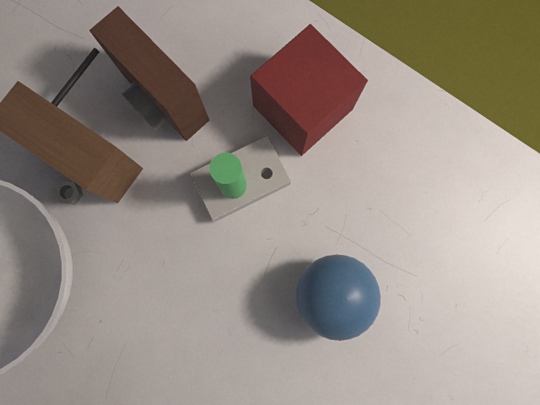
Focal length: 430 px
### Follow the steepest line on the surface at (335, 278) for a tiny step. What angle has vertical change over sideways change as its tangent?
30°

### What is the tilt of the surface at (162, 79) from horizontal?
0°

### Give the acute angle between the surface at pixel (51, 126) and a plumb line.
90°

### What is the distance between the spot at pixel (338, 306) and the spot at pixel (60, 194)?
0.219 m

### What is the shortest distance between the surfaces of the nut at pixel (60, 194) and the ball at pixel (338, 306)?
0.175 m

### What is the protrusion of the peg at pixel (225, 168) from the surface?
0.057 m

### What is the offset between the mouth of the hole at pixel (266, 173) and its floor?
0.012 m

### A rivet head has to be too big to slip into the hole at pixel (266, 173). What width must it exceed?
0.009 m

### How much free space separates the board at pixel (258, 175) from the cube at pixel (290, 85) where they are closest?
0.011 m

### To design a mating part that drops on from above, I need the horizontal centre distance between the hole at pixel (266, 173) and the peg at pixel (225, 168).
0.026 m

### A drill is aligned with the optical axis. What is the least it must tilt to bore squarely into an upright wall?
81°

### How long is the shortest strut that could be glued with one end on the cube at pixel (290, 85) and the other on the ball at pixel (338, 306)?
0.079 m

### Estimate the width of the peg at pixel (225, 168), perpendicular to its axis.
0.020 m

